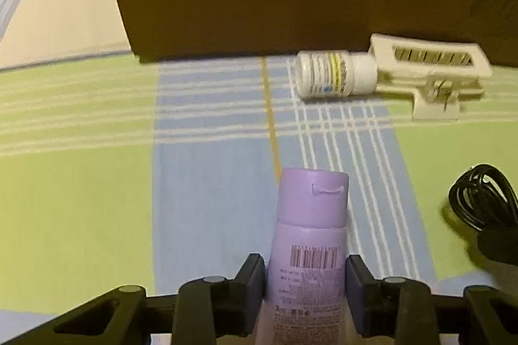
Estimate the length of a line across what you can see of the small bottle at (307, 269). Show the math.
Physical size: about 2.8 cm
Edges: (268, 266), (343, 272)
Size in pixels = sqrt((343 - 268)^2 + (272 - 266)^2) = 75 px
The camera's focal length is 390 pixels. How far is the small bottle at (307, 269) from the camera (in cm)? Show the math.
Distance = focal length * physical size / size in pixels = 390 * 2.8 / 75 = 14.6 cm
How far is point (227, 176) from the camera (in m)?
0.211
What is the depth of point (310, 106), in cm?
23.8
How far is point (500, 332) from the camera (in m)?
0.069
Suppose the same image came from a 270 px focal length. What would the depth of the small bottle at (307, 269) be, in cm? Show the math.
Distance = focal length * physical size / size in pixels = 270 * 2.8 / 75 = 10.1 cm
